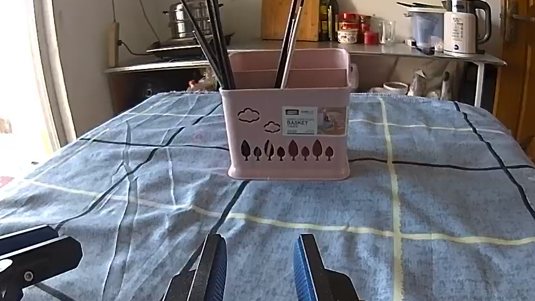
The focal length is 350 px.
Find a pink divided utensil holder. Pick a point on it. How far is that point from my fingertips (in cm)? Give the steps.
Where the fingertips would meet: pixel (260, 254), depth ≈ 12.9 cm
Pink divided utensil holder: pixel (288, 133), depth ≈ 38.7 cm
Forward = object depth − fingertip depth = 38.7 − 12.9 = 25.8 cm
Right of the fingertips ≈ 3.4 cm
Down from the fingertips ≈ -6.6 cm
Straight-line distance = √(forward² + right² + down²) = √(25.8² + 3.4² + (-6.6)²) = 26.8 cm
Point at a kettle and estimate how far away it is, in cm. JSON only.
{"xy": [463, 39], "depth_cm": 110.2}
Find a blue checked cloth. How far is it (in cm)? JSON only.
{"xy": [444, 226], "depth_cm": 28.6}
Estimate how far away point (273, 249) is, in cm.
29.2
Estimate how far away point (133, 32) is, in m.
1.735
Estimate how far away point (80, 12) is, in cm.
138.0
